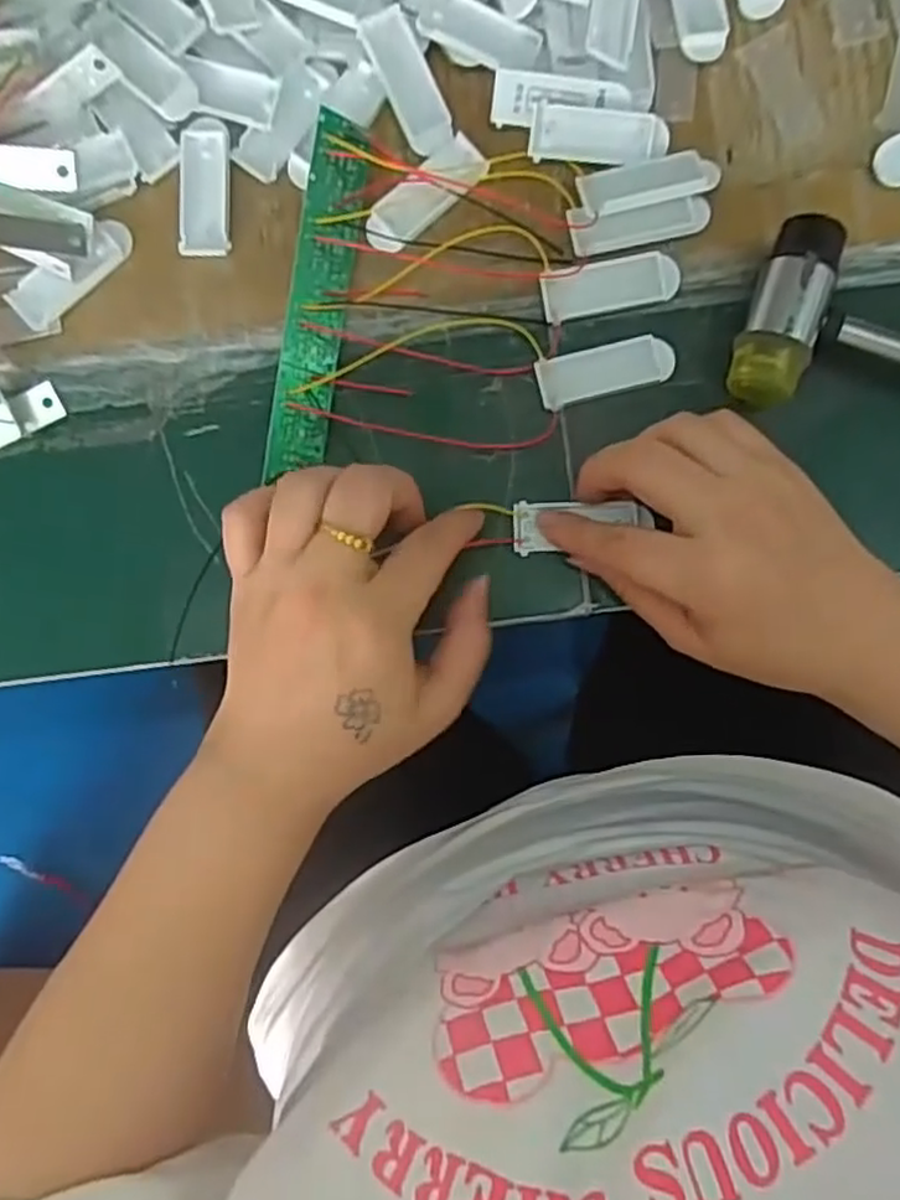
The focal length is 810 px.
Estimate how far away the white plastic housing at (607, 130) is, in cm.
34.0
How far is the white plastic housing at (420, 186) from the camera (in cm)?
34.3
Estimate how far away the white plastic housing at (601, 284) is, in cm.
34.3
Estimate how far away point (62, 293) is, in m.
0.342
